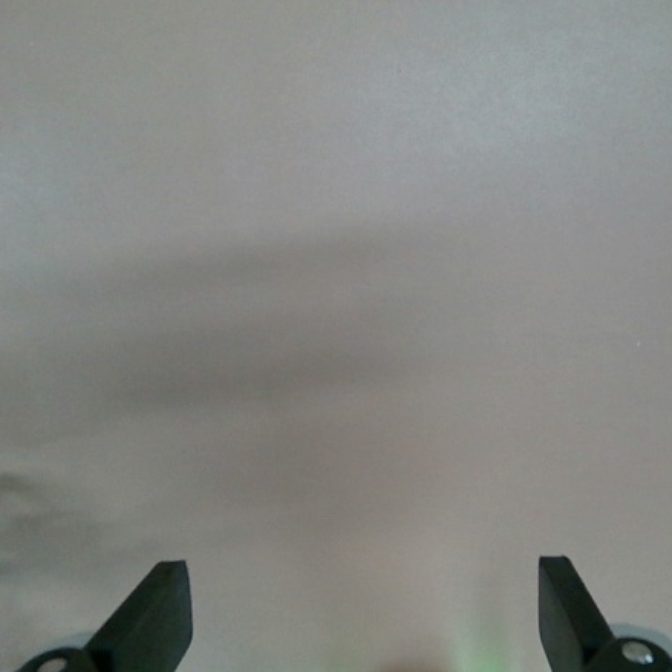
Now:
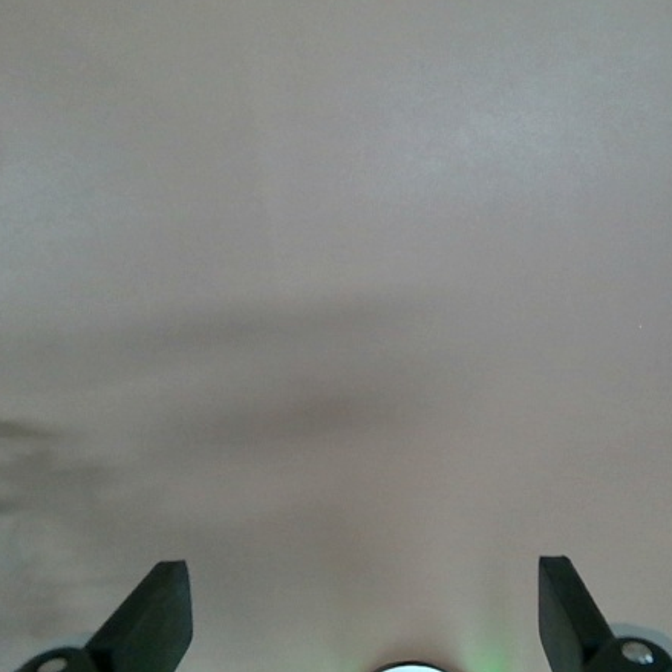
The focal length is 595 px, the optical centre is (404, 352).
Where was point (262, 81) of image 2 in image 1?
[223, 91]
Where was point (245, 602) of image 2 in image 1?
[235, 627]
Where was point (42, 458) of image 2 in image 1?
[14, 493]
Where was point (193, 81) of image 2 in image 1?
[147, 93]
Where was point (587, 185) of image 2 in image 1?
[579, 195]
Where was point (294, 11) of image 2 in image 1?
[254, 12]
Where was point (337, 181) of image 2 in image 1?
[310, 198]
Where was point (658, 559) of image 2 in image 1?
[656, 572]
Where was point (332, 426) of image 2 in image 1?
[316, 452]
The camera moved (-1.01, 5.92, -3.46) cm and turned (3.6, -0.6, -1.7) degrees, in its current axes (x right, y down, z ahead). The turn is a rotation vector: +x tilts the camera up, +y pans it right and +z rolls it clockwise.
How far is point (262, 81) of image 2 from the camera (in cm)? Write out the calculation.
Match in image 1: (223, 91)
Lens distortion: small
Corrected for the turn = (223, 91) rotated by (-3.6, 0.6, 1.7) degrees = (241, 130)
Disparity in y = 130 − 81 = 49 px
Pixels from centre = 130 − 352 = -222 px
Depth = (focal length × move down − pixels from centre × move ahead) / disparity = (595 × 5.92 − (-222) × (-3.46)) / 49 = (3522.4 − 768.12) / 49 = 2754.28 / 49 = 56.2 cm
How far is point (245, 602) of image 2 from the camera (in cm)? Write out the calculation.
Match in image 1: (235, 627)
Lens distortion: small
Corrected for the turn = (235, 627) rotated by (-3.6, 0.6, 1.7) degrees = (228, 668)
Disparity in y = 668 − 602 = 66 px
Pixels from centre = 668 − 352 = 316 px
Depth = (focal length × move down − pixels from centre × move ahead) / disparity = (595 × 5.92 − 316 × (-3.46)) / 66 = (3522.4 − (-1093.36)) / 66 = 4615.76 / 66 = 69.9 cm
